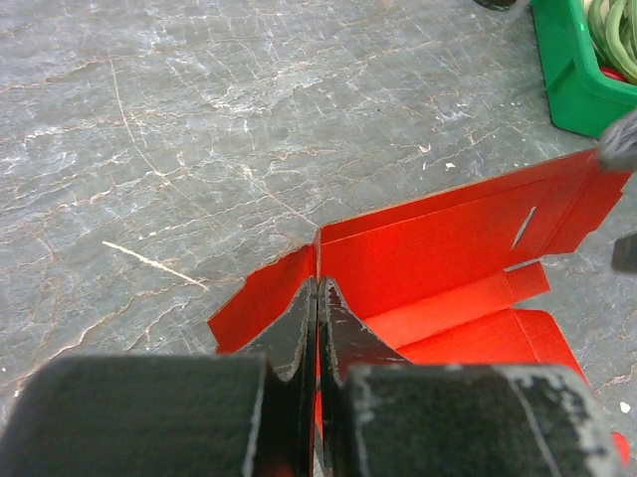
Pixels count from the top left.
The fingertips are 8.9 centimetres off the work surface.
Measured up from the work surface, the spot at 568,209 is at 8.2 centimetres.
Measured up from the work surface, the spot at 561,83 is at 2.6 centimetres.
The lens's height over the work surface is 22.8 centimetres.
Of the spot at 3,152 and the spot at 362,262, the spot at 362,262 is higher.
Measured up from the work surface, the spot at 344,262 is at 7.2 centimetres.
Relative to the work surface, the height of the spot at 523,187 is 10.1 centimetres.
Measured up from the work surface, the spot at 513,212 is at 8.6 centimetres.
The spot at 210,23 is 0.0 centimetres above the work surface.
